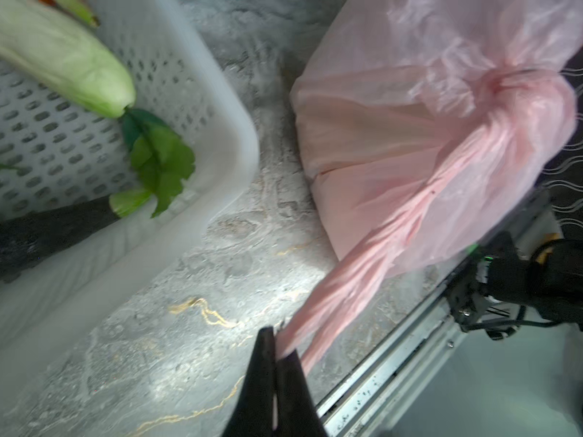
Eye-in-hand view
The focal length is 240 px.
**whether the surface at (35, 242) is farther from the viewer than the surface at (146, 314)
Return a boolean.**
False

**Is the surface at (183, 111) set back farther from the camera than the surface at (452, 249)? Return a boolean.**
False

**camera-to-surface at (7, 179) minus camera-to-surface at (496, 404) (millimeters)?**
-262mm.

